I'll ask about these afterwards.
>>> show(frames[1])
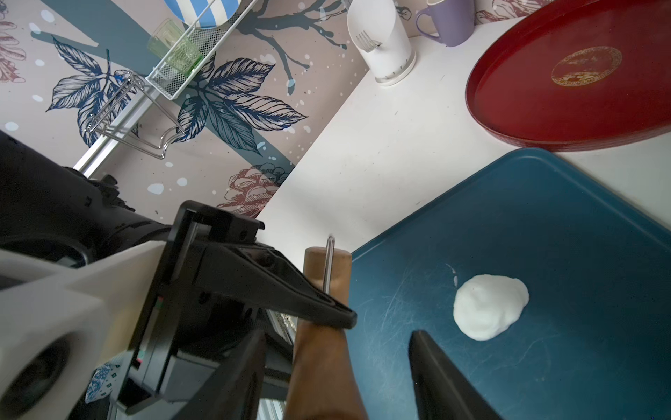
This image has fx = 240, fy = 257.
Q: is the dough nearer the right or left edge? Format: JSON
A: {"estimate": "right"}
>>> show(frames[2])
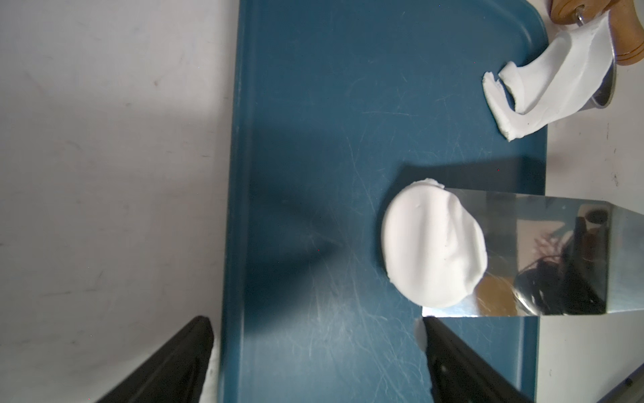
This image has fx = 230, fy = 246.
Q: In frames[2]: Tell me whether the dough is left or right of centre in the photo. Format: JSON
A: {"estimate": "right"}
